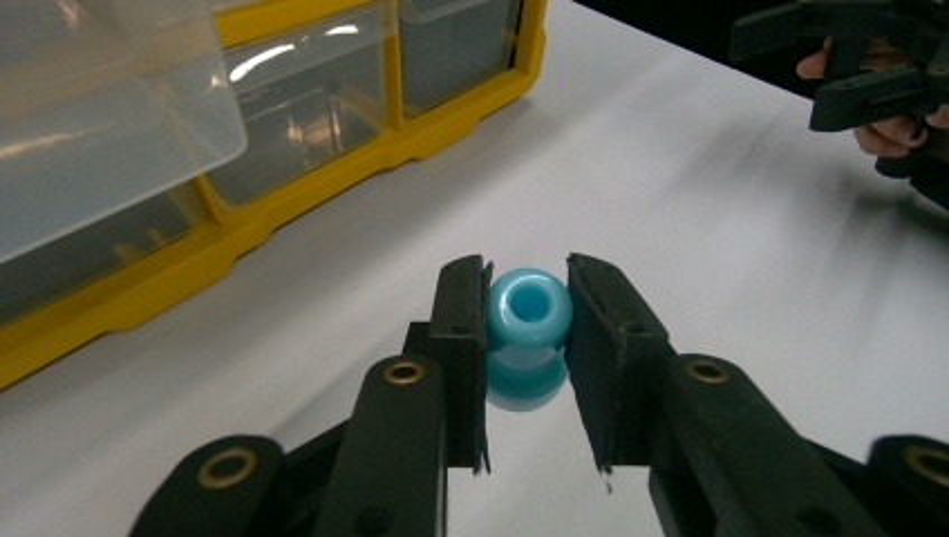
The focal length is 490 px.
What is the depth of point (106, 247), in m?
0.21
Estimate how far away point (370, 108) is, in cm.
28.4
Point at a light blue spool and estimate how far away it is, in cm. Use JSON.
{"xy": [529, 300], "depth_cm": 9.5}
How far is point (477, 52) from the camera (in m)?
0.33
